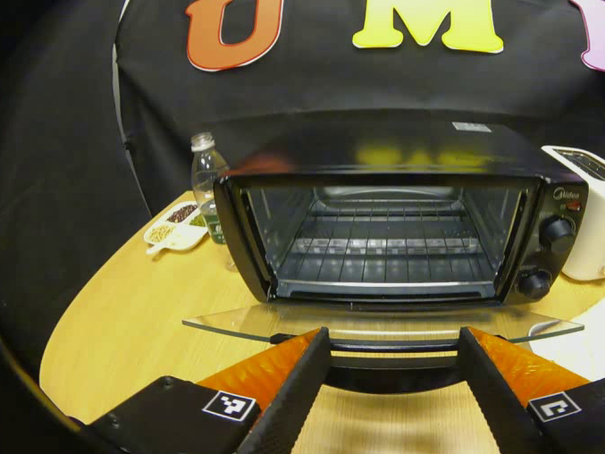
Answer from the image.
distance from camera to the plastic bottle near (205, 173), in centimeters? Round it. Leave out the unit. 34
I want to know how far the plastic bottle near (205, 173) is from the black electric oven near (402, 223). Answer in centimeters. Round it. Leave out the unit. 27
What distance is the black electric oven near (402, 223) from the camera at, in centimeters? Round it. Leave out the unit. 37
Who's closer to the camera, the spot at pixel (318, 316) or the spot at pixel (235, 166)? spot at pixel (235, 166)
Give me the depth of the spot at pixel (416, 428). Answer in centimeters. Round it. Leave out the unit. 18
